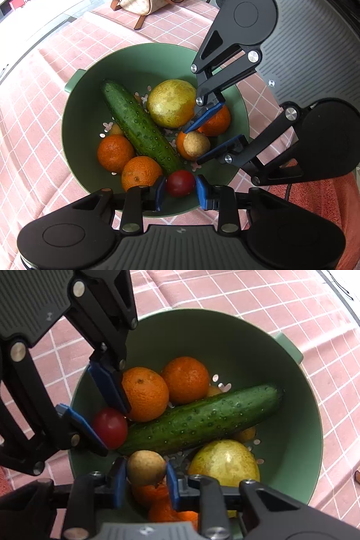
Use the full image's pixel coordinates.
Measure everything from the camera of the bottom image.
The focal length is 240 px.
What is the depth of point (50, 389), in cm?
23.9
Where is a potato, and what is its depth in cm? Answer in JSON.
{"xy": [146, 467], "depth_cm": 14.0}
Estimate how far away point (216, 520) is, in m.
0.064
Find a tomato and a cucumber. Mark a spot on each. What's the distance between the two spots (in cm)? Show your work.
Tomato: pixel (110, 427), depth: about 16.4 cm
Cucumber: pixel (201, 416), depth: about 19.0 cm
Offset in the image plane: about 6.9 cm
Depth offset = 19.0 - 16.4 = 2.6 cm
Straight-line distance = sqrt(offset in the image plane^2 + depth offset^2) = sqrt(6.9^2 + 2.6^2) = 7.4 cm
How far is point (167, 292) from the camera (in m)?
0.280
